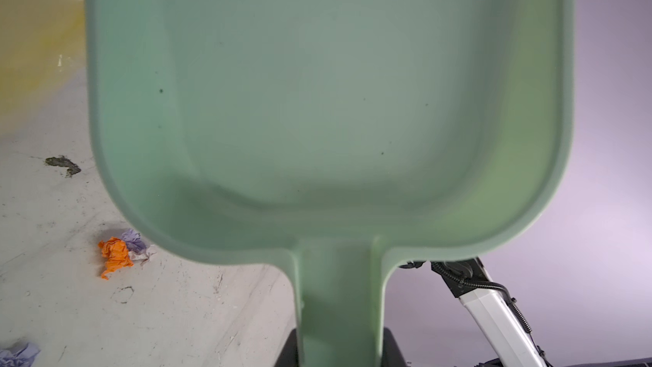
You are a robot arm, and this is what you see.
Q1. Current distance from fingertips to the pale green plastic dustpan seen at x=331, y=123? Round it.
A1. 8 centimetres.

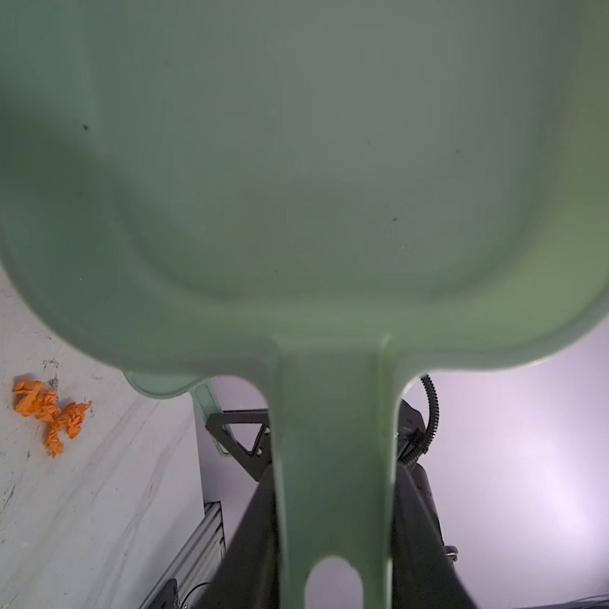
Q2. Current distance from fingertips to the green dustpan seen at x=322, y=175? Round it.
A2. 8 centimetres.

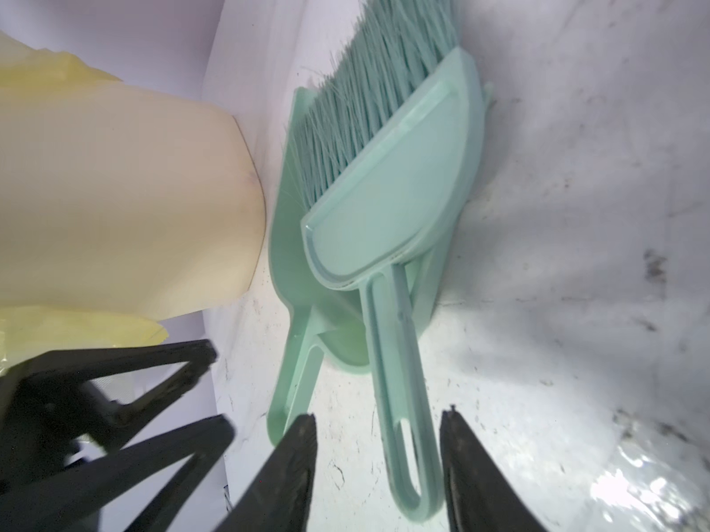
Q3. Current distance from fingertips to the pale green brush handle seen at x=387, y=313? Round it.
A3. 4 centimetres.

